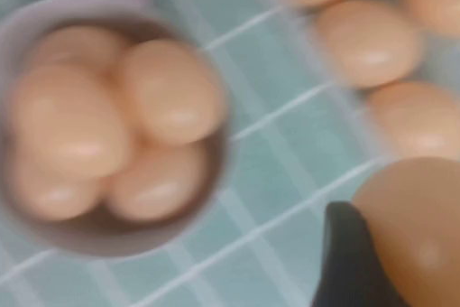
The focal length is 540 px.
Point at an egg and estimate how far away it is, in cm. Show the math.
Position in the image: (373, 45)
Opposite edges: (350, 1), (392, 81)
Size in the image = sqrt((392 - 350)^2 + (81 - 1)^2) = 90 px
True size: about 4.2 cm
Distance from the camera = focal length * true size / size in the image = 540 * 4.2 / 90 = 25.2 cm
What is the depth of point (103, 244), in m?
0.24
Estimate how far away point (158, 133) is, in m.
0.23
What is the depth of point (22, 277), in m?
0.28
